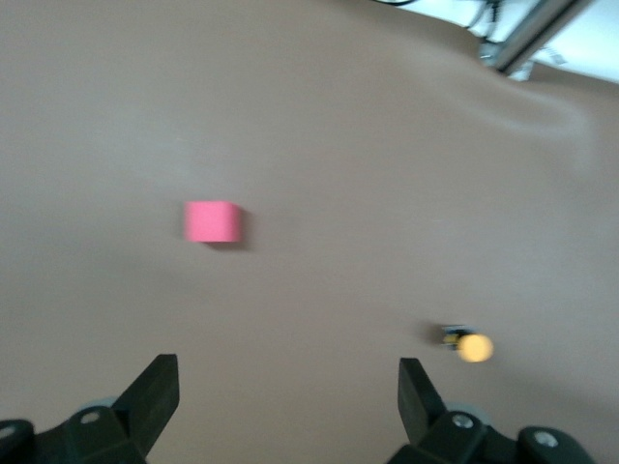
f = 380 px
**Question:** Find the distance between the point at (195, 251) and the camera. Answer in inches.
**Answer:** Approximately 23.9 inches.

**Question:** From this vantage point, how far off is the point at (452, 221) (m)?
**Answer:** Approximately 0.593 metres.

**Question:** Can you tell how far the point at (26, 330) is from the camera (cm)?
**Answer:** Approximately 61.6 centimetres.

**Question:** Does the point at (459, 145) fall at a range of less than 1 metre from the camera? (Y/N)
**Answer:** Y.

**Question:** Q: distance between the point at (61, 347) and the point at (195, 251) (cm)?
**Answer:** Approximately 27.6 centimetres.

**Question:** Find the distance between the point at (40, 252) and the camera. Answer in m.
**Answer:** Approximately 0.619 metres.

